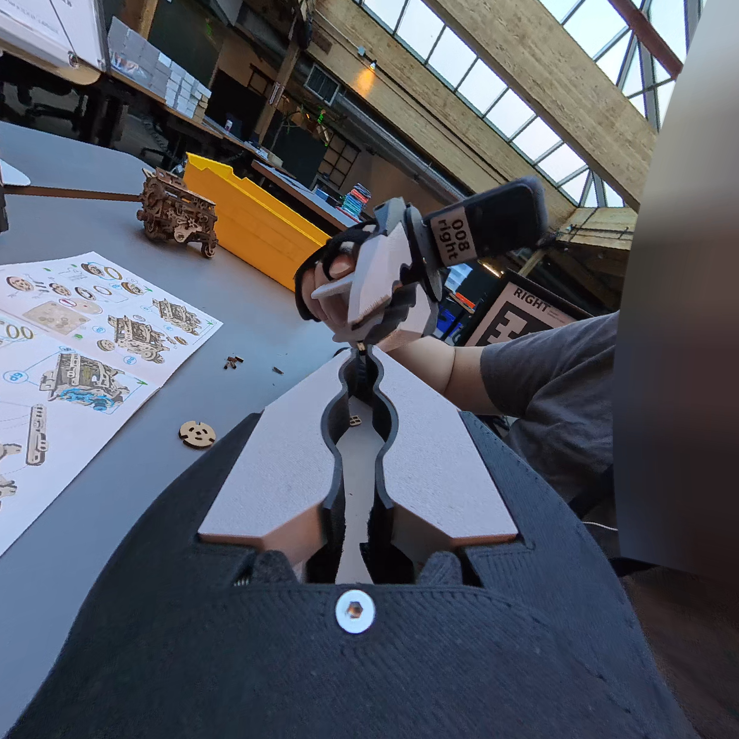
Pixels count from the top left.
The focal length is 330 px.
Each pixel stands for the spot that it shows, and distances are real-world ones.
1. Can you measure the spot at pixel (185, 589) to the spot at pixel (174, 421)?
212 mm.
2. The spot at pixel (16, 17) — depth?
286 mm.
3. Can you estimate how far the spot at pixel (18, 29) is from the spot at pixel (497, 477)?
482 mm.
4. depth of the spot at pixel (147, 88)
2405 mm.
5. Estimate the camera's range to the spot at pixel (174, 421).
237 mm.
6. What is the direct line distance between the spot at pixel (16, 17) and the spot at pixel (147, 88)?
2991 mm.
